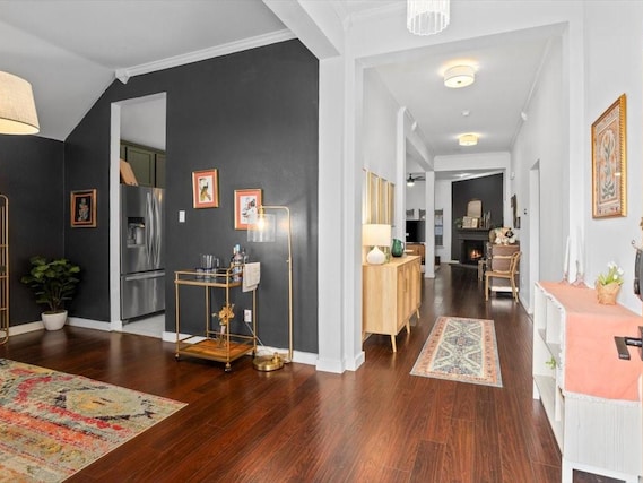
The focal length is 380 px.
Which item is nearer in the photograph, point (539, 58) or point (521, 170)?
point (539, 58)

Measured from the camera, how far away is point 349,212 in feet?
11.1

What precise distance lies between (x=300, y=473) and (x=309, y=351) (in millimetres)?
1620

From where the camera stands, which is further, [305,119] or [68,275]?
[68,275]

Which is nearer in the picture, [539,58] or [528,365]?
[528,365]

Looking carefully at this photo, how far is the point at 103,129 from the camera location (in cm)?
484

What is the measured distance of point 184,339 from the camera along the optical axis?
3785 mm

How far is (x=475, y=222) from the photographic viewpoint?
11749 mm

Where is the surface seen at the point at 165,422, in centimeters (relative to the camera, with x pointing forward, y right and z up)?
(249, -101, -118)

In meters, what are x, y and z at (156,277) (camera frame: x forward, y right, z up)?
(5.35, -2.30, -0.51)

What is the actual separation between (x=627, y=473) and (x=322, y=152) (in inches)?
113

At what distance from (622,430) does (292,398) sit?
1.99 metres

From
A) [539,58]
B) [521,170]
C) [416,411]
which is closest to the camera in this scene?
[416,411]

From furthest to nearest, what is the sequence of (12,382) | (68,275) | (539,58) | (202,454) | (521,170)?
(521,170), (68,275), (539,58), (12,382), (202,454)

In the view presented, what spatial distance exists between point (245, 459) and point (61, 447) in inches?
43.3

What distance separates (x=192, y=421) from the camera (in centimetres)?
250

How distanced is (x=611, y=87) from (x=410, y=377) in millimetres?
2502

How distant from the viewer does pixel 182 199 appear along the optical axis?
4.22 meters

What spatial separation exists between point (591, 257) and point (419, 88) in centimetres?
330

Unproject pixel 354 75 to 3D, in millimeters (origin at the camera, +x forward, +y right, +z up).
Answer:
(3353, 295, 1483)

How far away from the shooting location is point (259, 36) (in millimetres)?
3694

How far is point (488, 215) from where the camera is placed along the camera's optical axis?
11.4 m

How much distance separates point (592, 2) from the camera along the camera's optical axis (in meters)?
2.44
